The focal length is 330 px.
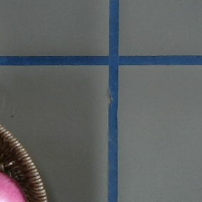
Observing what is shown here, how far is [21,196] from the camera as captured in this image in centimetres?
31.7

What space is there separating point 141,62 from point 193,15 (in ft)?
0.234

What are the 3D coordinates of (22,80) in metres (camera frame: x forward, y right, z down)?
(0.356, -0.085, -0.022)

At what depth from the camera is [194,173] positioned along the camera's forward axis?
343 millimetres

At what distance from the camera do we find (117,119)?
0.348 metres

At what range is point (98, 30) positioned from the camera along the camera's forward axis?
0.343m

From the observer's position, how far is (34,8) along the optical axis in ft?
1.144

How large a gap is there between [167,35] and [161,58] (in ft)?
0.083

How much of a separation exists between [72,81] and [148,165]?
4.70 inches

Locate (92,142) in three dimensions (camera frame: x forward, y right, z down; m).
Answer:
(0.352, -0.009, 0.044)

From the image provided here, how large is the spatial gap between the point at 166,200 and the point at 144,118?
89 millimetres

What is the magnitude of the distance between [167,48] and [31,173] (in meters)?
0.183

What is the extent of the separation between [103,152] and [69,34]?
130mm

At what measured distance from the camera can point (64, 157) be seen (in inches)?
14.03

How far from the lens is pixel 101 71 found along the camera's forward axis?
1.134 feet

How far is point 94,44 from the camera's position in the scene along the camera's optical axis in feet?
1.130

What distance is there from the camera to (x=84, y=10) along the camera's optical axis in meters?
0.343

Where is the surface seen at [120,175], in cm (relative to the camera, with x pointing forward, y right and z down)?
(35.2, 2.1, 7.9)
